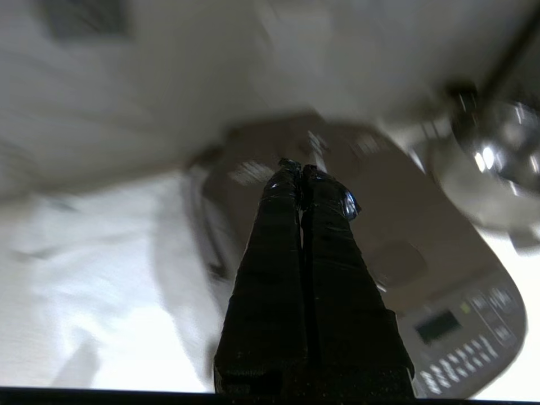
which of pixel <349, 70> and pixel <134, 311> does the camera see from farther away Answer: pixel <349, 70>
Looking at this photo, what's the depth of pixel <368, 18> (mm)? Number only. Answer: 560
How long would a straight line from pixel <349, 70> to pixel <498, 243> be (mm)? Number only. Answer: 410
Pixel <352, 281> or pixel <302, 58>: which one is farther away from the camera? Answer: pixel <302, 58>
